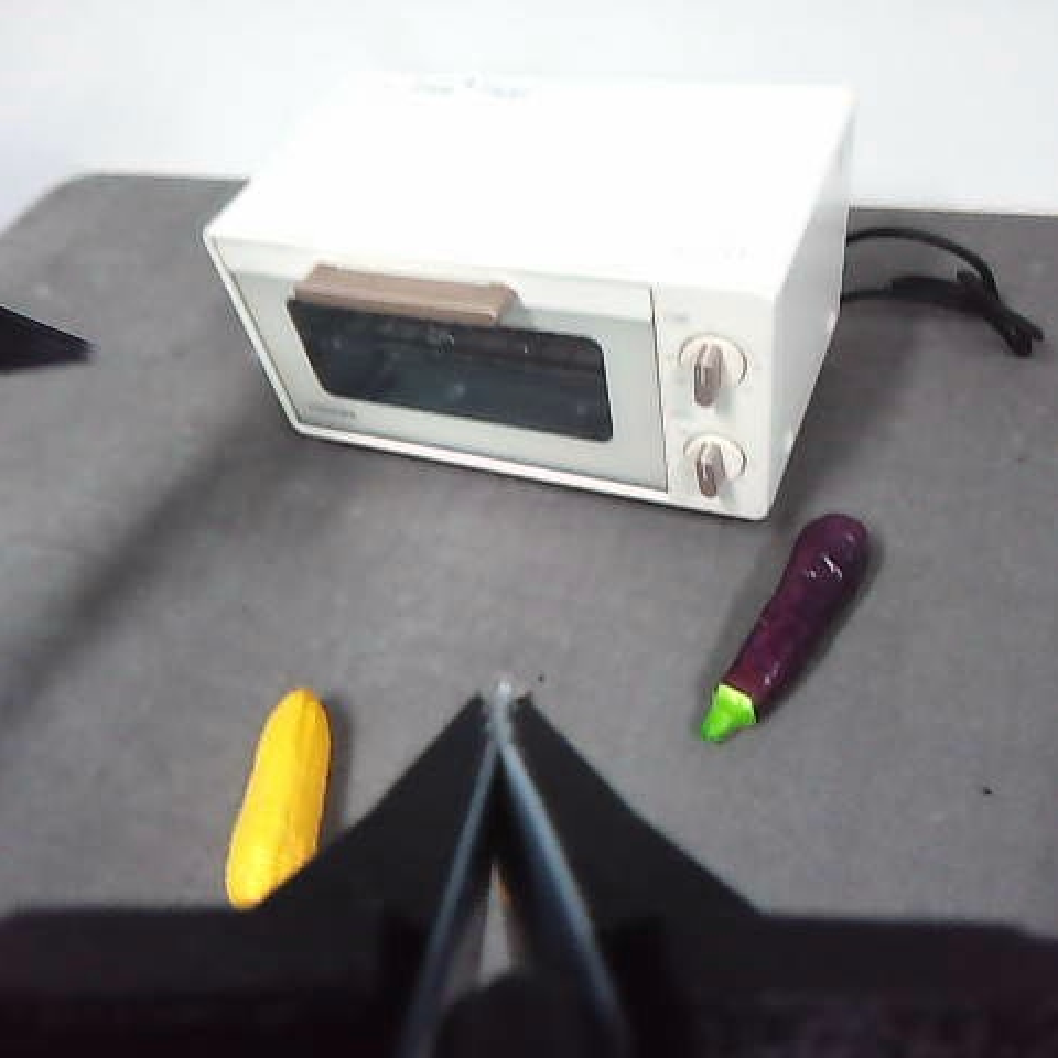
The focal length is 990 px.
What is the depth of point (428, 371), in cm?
65.1
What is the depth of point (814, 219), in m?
0.55
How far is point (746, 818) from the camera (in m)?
0.53
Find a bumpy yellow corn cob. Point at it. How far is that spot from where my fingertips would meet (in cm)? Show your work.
Where the fingertips would meet: pixel (506, 717), depth ≈ 13.4 cm
Bumpy yellow corn cob: pixel (281, 814), depth ≈ 53.1 cm
Ahead = object depth - fingertip depth = 53.1 - 13.4 = 39.7 cm
Right of the fingertips ≈ -12.0 cm
Down from the fingertips ≈ 12.8 cm
Distance = sqrt(ahead^2 + right^2 + down^2) = sqrt(39.7^2 + (-12.0)^2 + 12.8^2) = 43.4 cm
